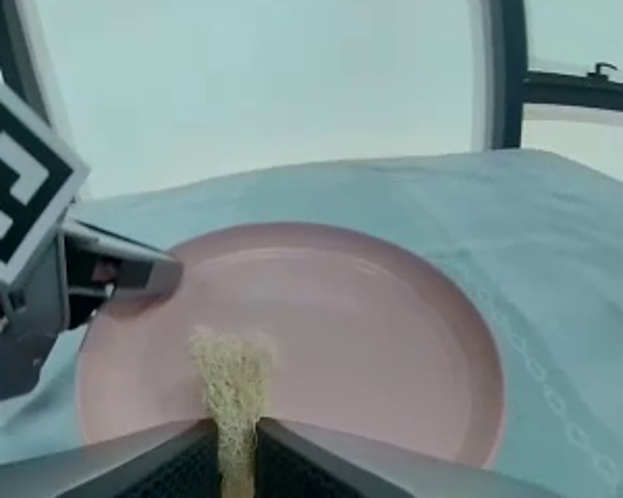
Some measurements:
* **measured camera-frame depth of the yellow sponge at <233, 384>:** 4.1 in
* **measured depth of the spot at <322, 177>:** 25.5 in
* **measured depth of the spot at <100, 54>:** 33.6 in
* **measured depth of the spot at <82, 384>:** 5.6 in
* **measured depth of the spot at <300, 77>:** 38.6 in
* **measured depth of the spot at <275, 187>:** 24.4 in
